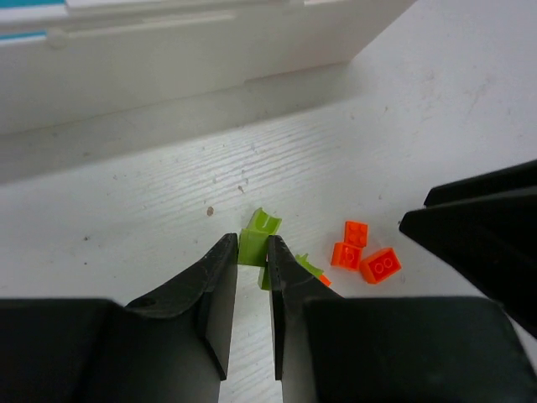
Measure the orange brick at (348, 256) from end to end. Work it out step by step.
Real span ≈ 1.8 cm
Edges: (333, 254), (360, 258)
Span in pixels = √((360 - 333)² + (258 - 254)²) = 27 px
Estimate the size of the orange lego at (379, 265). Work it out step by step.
Real span ≈ 2.7 cm
Edges: (363, 275), (396, 256)
Span in pixels = √((396 - 363)² + (275 - 256)²) = 38 px
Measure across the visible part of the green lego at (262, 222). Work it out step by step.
Real span ≈ 1.7 cm
Edges: (252, 217), (277, 229)
Span in pixels = √((277 - 252)² + (229 - 217)²) = 28 px
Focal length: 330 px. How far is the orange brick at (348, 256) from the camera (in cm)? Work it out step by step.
Depth = focal length × real span / span in pixels = 330 × 1.8 / 27 = 22.0 cm
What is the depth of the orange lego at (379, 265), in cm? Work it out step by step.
Depth = focal length × real span / span in pixels = 330 × 2.7 / 38 = 23.4 cm
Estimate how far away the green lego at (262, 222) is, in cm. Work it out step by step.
Depth = focal length × real span / span in pixels = 330 × 1.7 / 28 = 20.0 cm
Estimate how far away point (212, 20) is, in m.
0.142
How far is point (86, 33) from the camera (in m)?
0.123
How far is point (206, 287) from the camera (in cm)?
8.6
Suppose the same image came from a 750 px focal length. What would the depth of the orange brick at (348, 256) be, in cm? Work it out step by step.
Depth = focal length × real span / span in pixels = 750 × 1.8 / 27 = 50.0 cm
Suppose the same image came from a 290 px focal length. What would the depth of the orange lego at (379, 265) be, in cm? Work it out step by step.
Depth = focal length × real span / span in pixels = 290 × 2.7 / 38 = 20.6 cm
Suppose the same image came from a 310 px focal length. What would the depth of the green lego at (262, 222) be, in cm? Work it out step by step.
Depth = focal length × real span / span in pixels = 310 × 1.7 / 28 = 18.8 cm
